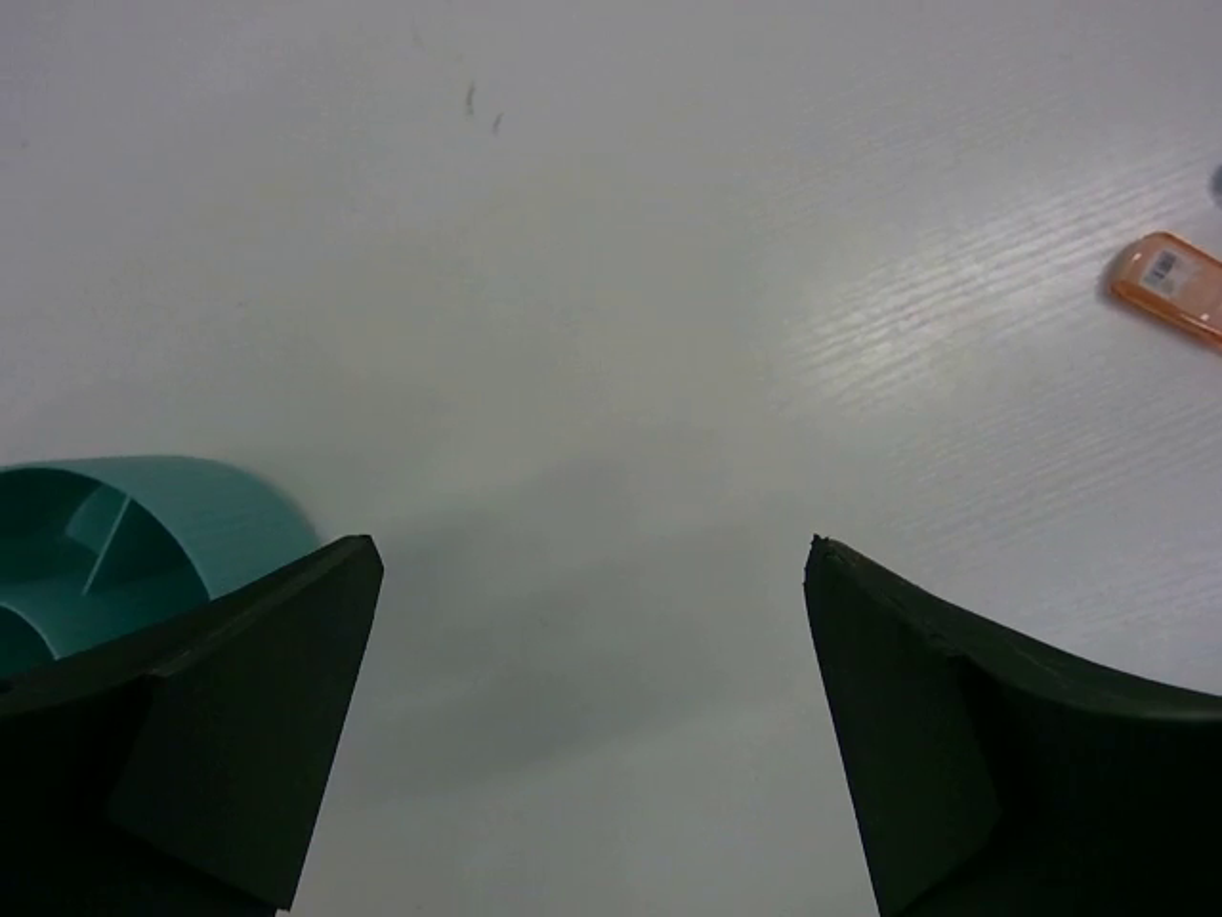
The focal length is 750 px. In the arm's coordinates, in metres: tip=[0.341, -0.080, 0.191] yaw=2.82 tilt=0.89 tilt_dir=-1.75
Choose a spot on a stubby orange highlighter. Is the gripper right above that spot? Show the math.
Stubby orange highlighter: pixel (1169, 277)
Going straight down, the gripper lands at: (673, 504)
Error right in the image ≈ 0.189 m
Error up in the image ≈ 0.085 m
Image right, in the arm's axes = (cos(yaw), sin(yaw)) = (cos(2.82), sin(2.82)) = (-0.949, 0.316)
Image up, in the arm's axes = (-sin(yaw), cos(yaw)) = (-0.316, -0.949)
Move = error right × image right + error up × image up = 0.189 × (-0.949, 0.316) + 0.085 × (-0.316, -0.949) = (-0.206, -0.021) m
Target = tip + move = (0.341, -0.080) + (-0.206, -0.021) = (0.135, -0.101) m
Distance to move = √((-0.206)² + (-0.021)²) = 0.207 m
Lined up (within 0.02 m)? 0.207 ≥ 0.02, so no
